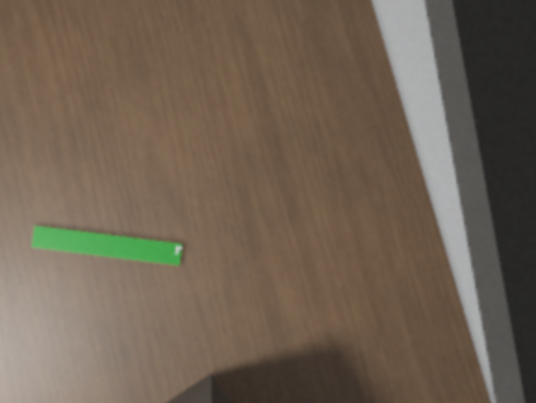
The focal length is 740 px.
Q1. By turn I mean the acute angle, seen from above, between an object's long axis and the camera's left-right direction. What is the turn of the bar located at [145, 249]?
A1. 7°

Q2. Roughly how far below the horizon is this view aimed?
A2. 85°

